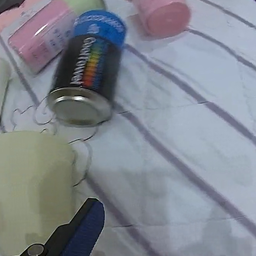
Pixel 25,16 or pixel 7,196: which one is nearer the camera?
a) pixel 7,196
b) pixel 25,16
a) pixel 7,196
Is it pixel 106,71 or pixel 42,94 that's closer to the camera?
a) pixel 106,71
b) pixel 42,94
a) pixel 106,71
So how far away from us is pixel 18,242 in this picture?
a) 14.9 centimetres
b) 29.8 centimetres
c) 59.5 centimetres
a) 14.9 centimetres
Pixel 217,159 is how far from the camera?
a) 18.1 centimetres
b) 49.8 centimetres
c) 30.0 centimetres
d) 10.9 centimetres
a) 18.1 centimetres
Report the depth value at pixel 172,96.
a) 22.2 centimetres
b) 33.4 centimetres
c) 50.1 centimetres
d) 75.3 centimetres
a) 22.2 centimetres
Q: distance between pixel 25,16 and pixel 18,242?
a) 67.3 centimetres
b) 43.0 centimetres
b) 43.0 centimetres
